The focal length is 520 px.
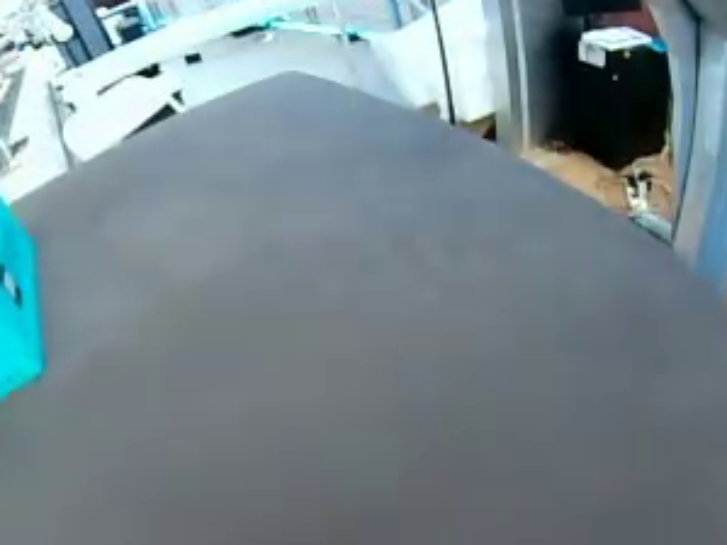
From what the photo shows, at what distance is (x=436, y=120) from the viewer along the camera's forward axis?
79.0 centimetres

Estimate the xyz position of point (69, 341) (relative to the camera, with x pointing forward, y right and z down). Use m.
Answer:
(0.508, -0.328, 0.067)

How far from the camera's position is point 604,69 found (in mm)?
1888

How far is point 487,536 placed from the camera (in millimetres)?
296

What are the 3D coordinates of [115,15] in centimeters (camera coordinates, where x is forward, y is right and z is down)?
(334.9, -171.6, -213.2)

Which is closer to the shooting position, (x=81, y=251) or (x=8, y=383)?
(x=8, y=383)

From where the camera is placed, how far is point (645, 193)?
194.7 cm

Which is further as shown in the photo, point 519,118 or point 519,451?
point 519,118

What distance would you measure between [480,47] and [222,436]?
6.766 feet

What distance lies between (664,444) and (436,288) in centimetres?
24.9

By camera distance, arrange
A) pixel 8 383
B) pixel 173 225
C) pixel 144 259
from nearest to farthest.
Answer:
pixel 8 383, pixel 144 259, pixel 173 225

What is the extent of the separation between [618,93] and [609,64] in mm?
130

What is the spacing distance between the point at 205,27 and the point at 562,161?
5.340 ft

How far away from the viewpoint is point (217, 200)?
0.691 meters

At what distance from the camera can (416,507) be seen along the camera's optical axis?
0.318 metres

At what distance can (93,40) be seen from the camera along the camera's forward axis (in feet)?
9.899

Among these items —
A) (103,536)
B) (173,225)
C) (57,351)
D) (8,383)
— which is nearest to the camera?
(103,536)

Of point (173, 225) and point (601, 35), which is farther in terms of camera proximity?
point (601, 35)

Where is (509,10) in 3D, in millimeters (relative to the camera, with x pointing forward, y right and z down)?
(1746, 602, -1019)

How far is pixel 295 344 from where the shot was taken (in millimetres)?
452

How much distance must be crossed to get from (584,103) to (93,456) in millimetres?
2334

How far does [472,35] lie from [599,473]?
2.027 m

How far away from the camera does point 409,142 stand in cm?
73.9
